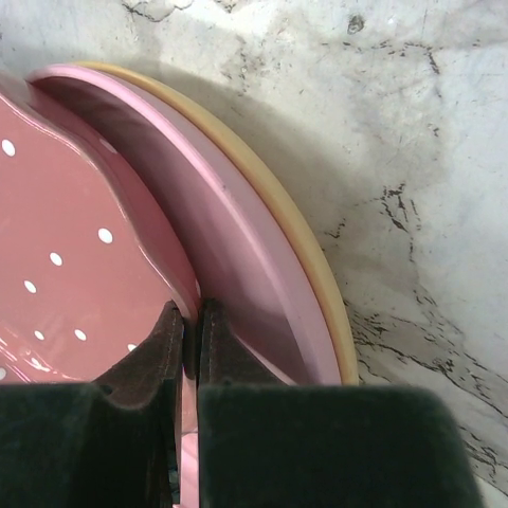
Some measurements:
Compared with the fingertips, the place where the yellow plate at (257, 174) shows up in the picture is higher.
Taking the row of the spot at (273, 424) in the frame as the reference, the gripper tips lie above it.
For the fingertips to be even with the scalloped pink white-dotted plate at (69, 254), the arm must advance 27 millimetres.
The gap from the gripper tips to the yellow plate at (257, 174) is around 64 millimetres.
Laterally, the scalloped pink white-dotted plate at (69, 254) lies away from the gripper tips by 54 millimetres left.
